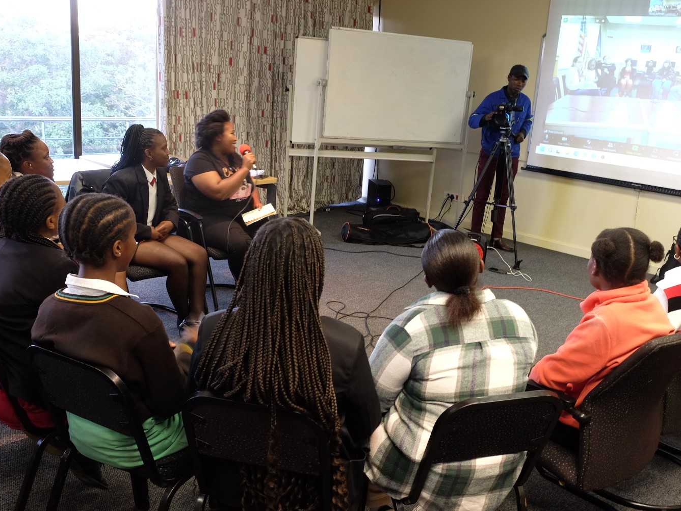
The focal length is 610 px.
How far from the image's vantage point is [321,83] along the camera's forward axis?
4.70 metres

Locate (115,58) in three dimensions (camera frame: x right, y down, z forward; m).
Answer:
(-1.67, -1.46, 4.56)

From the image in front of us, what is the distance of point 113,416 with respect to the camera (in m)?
1.37

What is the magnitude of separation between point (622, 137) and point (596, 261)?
10.7 feet

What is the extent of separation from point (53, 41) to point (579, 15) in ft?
12.6

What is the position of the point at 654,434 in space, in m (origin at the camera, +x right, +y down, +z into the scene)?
(0.88, 0.50, 1.68)

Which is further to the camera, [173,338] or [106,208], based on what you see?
[173,338]

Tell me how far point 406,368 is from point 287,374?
0.99 ft

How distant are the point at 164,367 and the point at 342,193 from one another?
485cm

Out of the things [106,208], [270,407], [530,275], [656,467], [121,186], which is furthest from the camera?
[530,275]

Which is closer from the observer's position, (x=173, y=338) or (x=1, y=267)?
(x=1, y=267)

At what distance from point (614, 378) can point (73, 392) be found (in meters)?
1.26

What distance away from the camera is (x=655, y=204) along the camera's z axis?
4516 millimetres

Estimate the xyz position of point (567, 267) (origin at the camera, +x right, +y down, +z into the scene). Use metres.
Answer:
(1.73, 0.09, 4.59)

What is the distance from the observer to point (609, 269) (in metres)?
1.72

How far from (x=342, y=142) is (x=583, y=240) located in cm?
213

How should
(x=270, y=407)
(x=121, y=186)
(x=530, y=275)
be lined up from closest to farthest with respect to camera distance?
1. (x=270, y=407)
2. (x=121, y=186)
3. (x=530, y=275)

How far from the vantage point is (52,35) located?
13.8 ft

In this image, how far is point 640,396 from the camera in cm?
151

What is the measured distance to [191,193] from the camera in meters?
3.27

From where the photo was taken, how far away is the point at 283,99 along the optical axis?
17.7ft

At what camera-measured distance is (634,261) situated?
1676 millimetres

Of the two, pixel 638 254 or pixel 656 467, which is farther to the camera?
pixel 656 467
